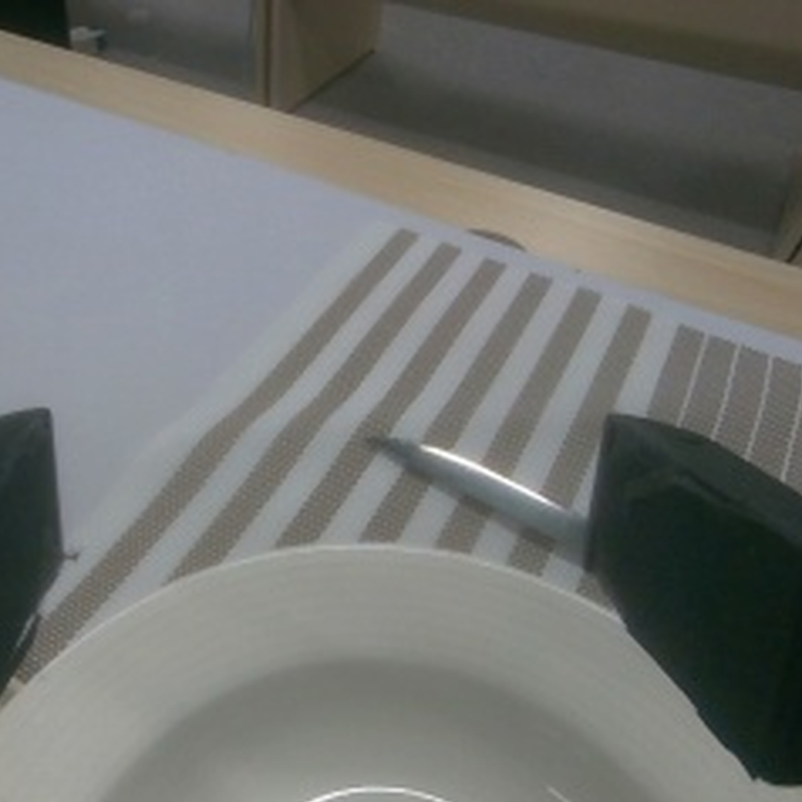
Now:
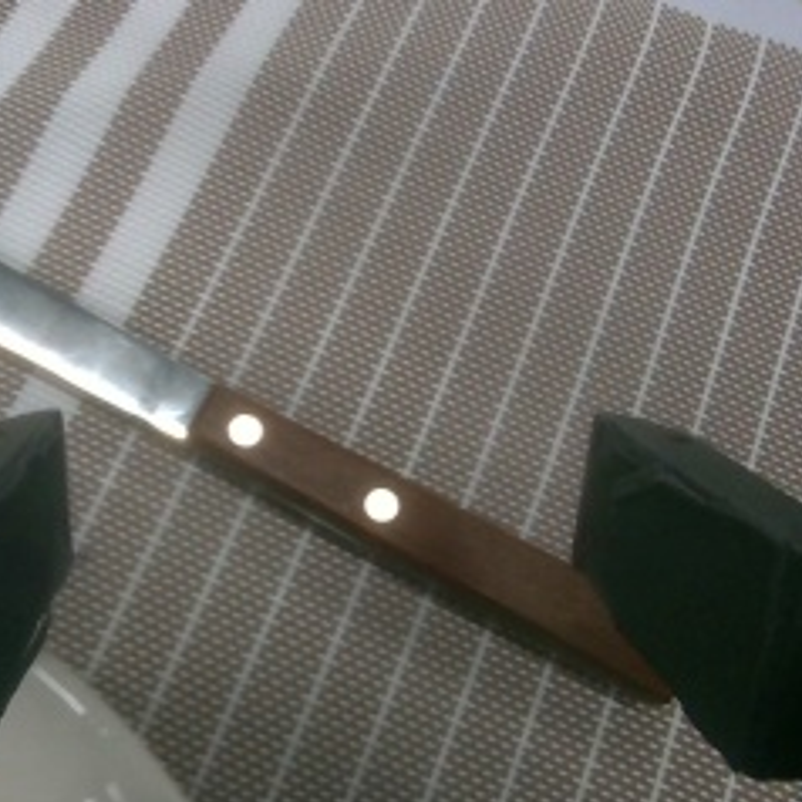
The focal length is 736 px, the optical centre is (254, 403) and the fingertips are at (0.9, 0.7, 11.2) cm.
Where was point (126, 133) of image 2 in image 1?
[579, 434]
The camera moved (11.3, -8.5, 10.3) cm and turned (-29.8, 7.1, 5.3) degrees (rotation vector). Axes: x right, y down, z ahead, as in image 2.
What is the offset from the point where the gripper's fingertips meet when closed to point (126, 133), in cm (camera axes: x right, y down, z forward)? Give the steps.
Same point in image 1: (579, 434)
Lens distortion: small
Without the rotation = (579, 434) rotated by (29.8, -7.1, -5.3) degrees = (491, 0)
Shift in x = 491 - 126 = 365 px
Pixels from centre = 491 - 254 = 237 px
Depth = (focal length * move right - pixels from centre * move ahead) / shift = (736 * 11.3 - 237 * 10.3) / 365 = (8316.8 - 2441.1) / 365 = 5875.7 / 365 = 16.1 cm
Right of the camera = (x - centre x) * depth / focal length = (126 - 254) * 16.1 / 736 = -2.8 cm
Down from the camera = (y - centre y) * depth / focal length = (133 - 403) * 16.1 / 736 = -5.9 cm
From the fingertips = (right, down, depth) - fingertips = (-2.8, -5.9, 16.1) - (0.9, 0.7, 11.2) = (-3.7, -6.6, 4.9) cm
Between the fingers? no
